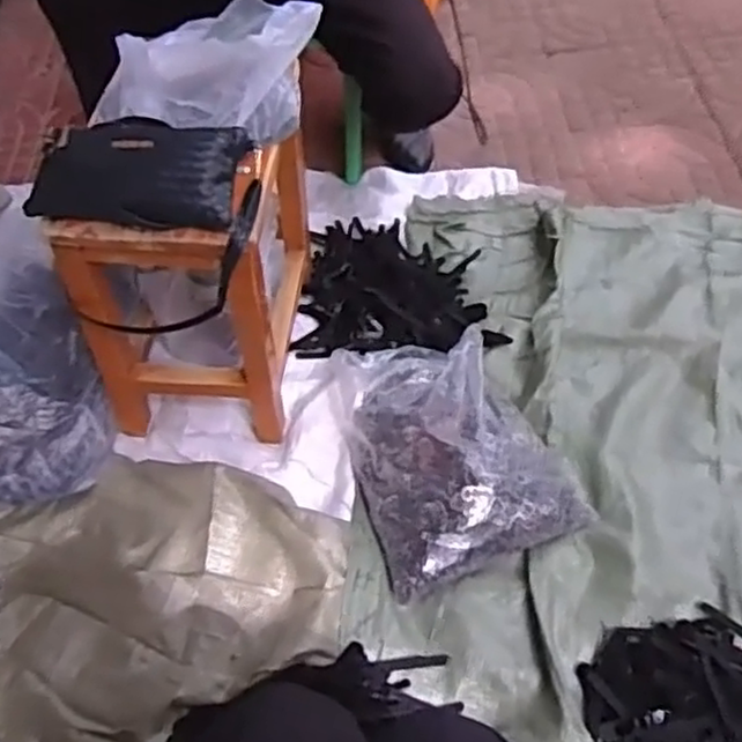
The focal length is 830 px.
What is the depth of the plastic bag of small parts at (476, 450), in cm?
102.8
